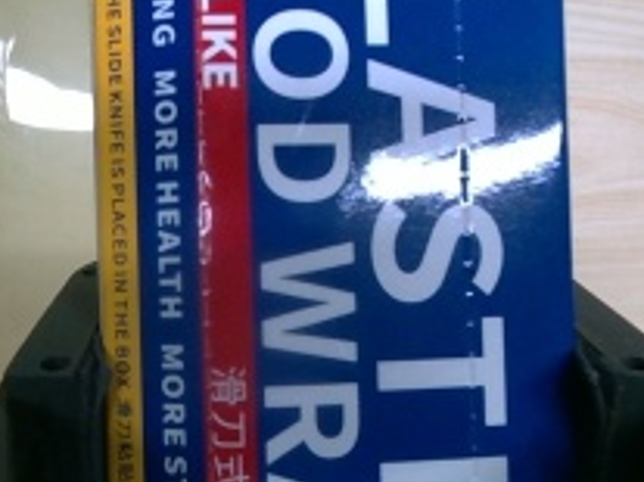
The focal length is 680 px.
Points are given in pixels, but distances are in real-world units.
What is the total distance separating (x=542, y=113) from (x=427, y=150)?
1.4 cm

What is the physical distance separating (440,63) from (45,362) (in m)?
0.06

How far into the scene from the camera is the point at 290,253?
77 millimetres

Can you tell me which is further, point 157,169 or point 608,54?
point 608,54

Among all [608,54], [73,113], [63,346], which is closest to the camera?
[63,346]

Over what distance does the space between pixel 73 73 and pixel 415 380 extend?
0.24m

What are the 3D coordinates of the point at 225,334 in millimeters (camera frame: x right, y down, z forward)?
(-11, 11, 75)

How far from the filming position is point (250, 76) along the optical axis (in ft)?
0.25

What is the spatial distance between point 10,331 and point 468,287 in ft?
0.80

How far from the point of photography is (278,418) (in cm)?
7.6

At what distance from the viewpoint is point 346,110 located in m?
0.08

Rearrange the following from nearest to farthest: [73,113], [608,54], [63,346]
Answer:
[63,346] < [73,113] < [608,54]

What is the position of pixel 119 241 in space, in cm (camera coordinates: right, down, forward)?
(-2.3, 0.0, 7.5)

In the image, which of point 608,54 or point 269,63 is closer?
point 269,63

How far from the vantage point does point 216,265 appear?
7.6 cm

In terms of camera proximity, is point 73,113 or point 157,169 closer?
point 157,169

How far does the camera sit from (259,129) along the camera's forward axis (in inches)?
3.04

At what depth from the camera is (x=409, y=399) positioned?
0.257ft

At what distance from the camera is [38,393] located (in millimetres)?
67

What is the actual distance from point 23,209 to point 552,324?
24.4 centimetres

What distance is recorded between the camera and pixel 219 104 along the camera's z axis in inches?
3.01

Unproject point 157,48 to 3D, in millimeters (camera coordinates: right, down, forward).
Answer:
(-19, -22, 75)
